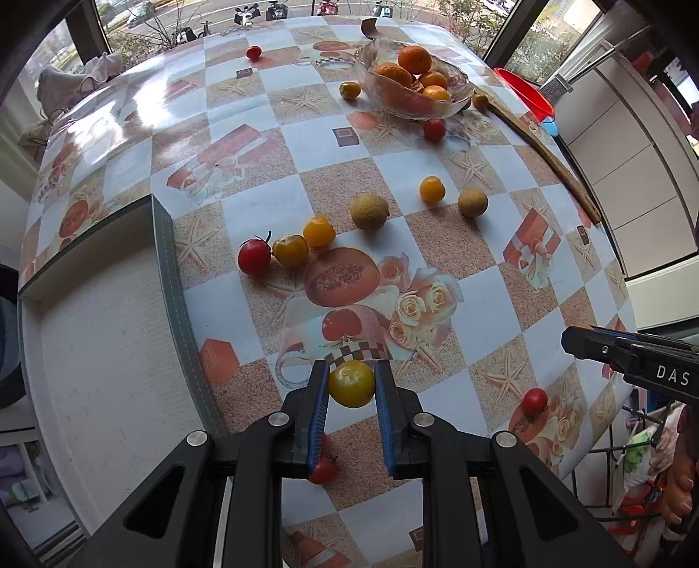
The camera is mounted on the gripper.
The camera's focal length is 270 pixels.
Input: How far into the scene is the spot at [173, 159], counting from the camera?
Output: approx. 0.187 m
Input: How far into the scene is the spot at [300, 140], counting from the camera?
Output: approx. 0.208 m
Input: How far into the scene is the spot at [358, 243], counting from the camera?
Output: approx. 0.195 m
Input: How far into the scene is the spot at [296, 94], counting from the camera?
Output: approx. 0.221 m
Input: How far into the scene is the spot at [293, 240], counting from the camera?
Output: approx. 0.167 m
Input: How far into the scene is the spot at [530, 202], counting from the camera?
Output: approx. 0.236 m
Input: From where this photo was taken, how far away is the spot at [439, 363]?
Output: approx. 0.185 m
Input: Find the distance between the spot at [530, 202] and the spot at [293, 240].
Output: approx. 0.254 m
